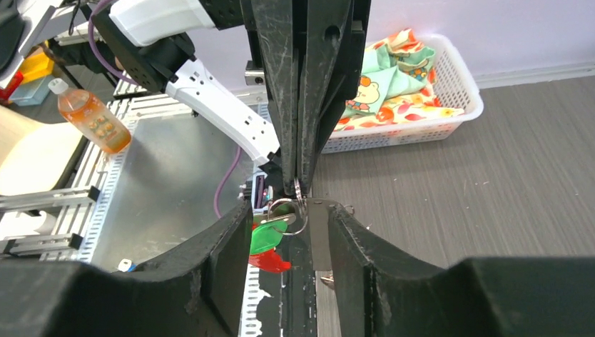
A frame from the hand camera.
Does the spot at column 396, row 175 appear deeper in the image than the spot at column 117, row 131? Reply YES or NO.
Answer: NO.
Estimate the camera's range to the spot at column 585, row 155. A rough figure will do.
Answer: About 59 cm.
I need to know which of the spot at column 371, row 200 and the spot at column 26, row 188 is farther from the camera.
Answer: The spot at column 26, row 188.
is the camera less than 30 cm away from the spot at column 349, row 75
Reply YES or NO.
Answer: YES.
camera to the spot at column 41, row 56 distance pls
A rough figure will do.
Answer: About 238 cm.
Based on this photo, what's the distance between the spot at column 585, row 155 and the spot at column 349, row 75? A rough figure will do.
Answer: About 65 cm.
How much distance lies between the spot at column 117, row 131 and the spot at column 396, row 175, point to point? A rough figure will do.
Answer: About 65 cm.
